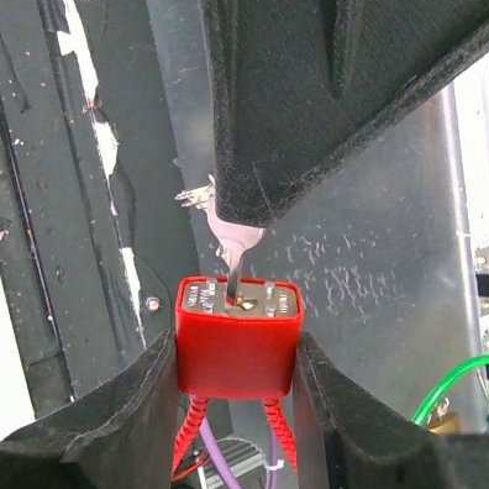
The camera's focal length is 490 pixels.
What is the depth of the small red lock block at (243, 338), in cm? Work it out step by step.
Actual size ≈ 3.1 cm
Endpoints: (177, 336), (298, 341)
Size in pixels = √((298 − 177)² + (341 − 336)²) = 121 px
Distance from the camera = focal length × actual size ÷ size in pixels = 490 × 3.1 ÷ 121 = 12.6 cm
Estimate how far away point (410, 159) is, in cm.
55.4
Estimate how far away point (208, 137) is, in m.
0.42
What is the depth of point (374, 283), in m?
0.53
